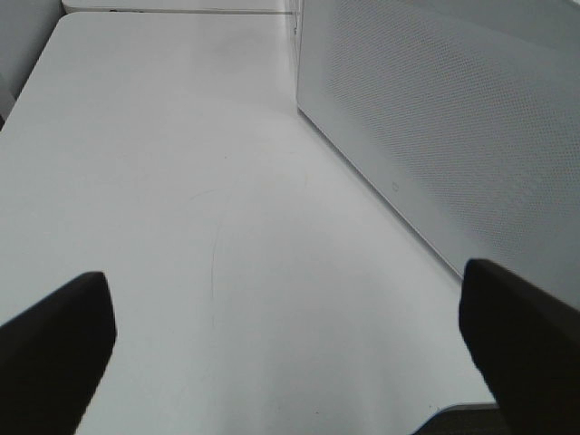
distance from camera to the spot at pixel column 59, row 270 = 40 cm
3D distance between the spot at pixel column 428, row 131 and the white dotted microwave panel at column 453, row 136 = 3 cm
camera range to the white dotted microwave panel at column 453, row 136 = 34 cm
